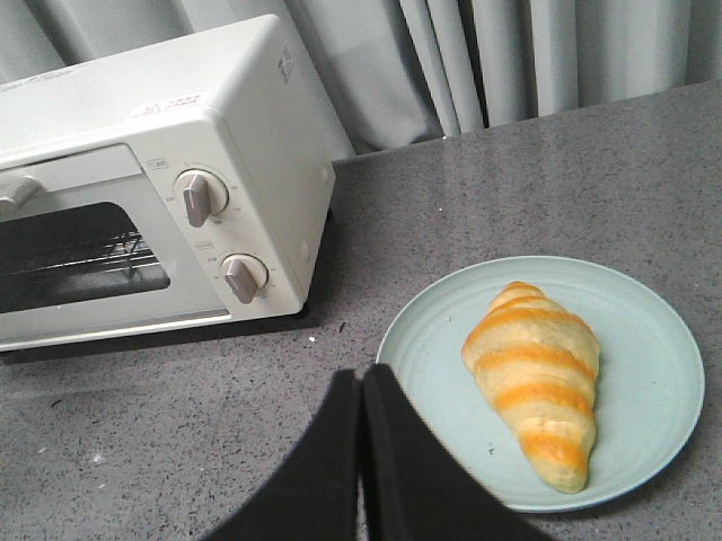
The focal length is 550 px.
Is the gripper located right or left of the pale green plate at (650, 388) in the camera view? left
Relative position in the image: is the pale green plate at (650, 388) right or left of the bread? right
